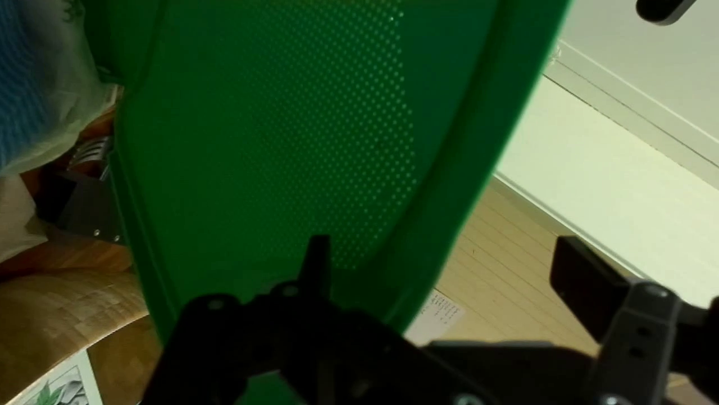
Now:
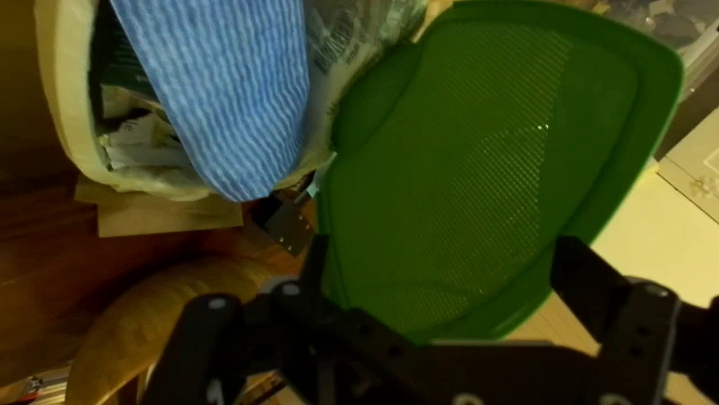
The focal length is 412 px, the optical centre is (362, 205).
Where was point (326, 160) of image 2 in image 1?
[108, 100]
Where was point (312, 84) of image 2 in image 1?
out of view
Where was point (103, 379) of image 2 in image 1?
out of view
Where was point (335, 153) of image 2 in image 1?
[116, 85]
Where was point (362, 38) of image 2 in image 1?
out of view
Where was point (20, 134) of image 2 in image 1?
out of view
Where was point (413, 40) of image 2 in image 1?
out of view
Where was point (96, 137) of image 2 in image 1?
out of view
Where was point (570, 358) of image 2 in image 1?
on the gripper
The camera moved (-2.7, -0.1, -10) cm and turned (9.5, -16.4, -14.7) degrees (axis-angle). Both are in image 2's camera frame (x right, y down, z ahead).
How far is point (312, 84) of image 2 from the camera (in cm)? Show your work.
Same point in image 1: out of view, so can't triangulate
Depth by eye ≈ 32.7 cm
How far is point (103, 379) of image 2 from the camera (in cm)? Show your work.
Same point in image 1: out of view, so can't triangulate
Depth by eye ≈ 36.8 cm
